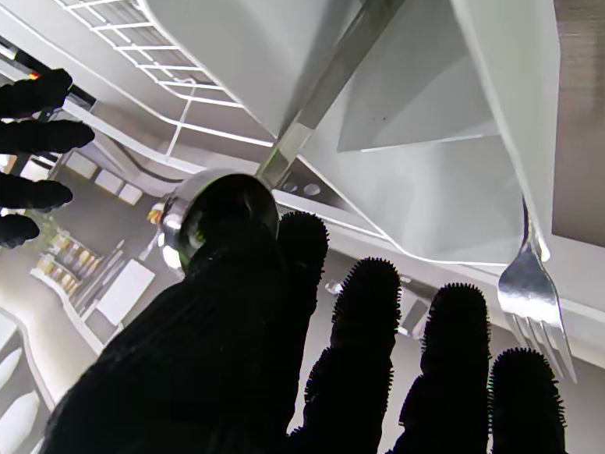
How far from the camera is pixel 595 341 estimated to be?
335 mm

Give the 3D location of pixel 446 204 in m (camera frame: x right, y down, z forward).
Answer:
(0.060, -0.009, 0.176)

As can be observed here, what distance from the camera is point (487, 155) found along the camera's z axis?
0.169 meters

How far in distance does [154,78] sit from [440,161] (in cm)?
40.4

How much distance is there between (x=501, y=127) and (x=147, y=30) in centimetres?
39.7

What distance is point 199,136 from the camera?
472mm

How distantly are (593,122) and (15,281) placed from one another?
104.8 centimetres

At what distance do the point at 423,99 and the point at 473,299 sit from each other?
0.194 feet

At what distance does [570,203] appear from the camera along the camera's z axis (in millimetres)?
329

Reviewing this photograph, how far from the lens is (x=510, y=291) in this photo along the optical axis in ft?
0.525

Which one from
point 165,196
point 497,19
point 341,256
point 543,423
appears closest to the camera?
point 497,19

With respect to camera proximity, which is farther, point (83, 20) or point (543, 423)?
point (83, 20)

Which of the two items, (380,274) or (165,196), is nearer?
(380,274)

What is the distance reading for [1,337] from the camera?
2.714ft

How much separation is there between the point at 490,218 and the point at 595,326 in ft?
0.823

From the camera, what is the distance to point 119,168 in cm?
94.1

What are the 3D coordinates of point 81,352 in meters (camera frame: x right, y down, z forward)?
(-0.346, 0.198, 0.663)

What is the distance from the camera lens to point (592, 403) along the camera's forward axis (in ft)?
1.026

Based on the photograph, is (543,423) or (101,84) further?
(101,84)

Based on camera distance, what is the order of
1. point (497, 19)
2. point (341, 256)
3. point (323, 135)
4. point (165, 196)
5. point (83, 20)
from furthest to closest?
point (165, 196) > point (341, 256) > point (83, 20) > point (323, 135) > point (497, 19)

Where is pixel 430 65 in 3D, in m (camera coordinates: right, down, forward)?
(0.037, -0.046, 0.124)

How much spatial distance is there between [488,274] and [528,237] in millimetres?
273

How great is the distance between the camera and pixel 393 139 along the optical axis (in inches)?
4.85
